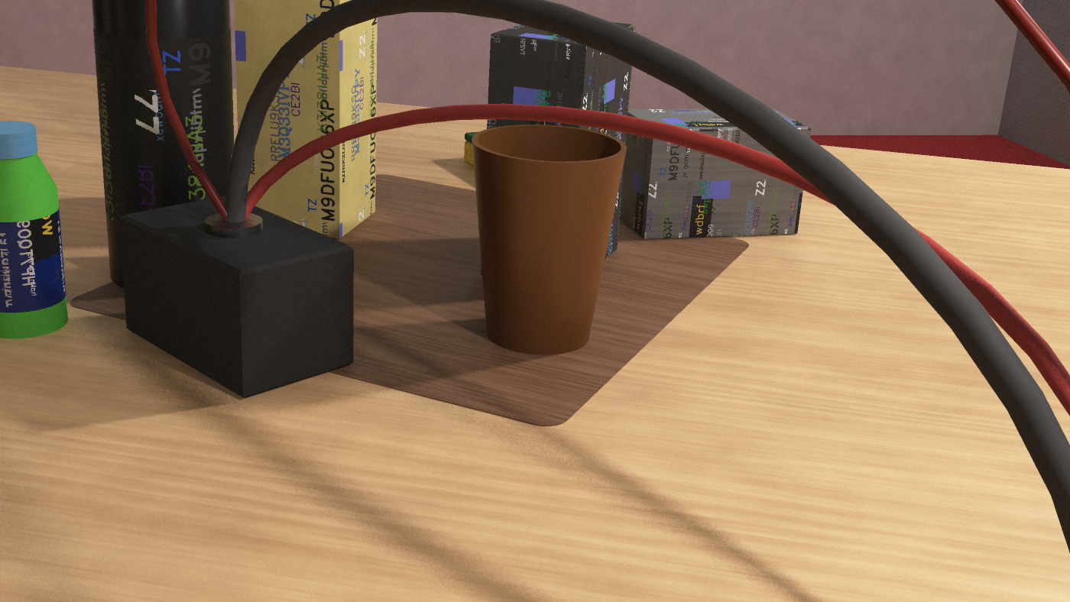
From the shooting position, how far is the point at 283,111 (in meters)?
0.848

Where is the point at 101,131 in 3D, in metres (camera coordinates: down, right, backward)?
(-0.098, -0.251, -0.743)

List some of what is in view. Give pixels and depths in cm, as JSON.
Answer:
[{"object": "cup", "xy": [543, 231], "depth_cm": 67.0}]

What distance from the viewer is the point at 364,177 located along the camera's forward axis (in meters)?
0.900

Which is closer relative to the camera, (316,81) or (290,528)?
(290,528)

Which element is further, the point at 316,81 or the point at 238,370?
the point at 316,81

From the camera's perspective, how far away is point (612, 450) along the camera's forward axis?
60.4 centimetres

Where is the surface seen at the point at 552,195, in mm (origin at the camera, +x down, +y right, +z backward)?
(-54, 9, -661)

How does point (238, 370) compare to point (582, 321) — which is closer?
point (238, 370)

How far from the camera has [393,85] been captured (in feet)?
12.935

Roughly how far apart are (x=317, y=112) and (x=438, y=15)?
3147 millimetres

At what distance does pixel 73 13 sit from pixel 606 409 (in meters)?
3.421

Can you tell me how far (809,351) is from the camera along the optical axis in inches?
28.80

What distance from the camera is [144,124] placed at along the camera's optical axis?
2.365ft

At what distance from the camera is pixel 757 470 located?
1.943ft

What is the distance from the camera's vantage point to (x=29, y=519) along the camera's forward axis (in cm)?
51.9

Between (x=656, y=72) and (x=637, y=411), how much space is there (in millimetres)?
263

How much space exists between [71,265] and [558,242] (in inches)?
12.77
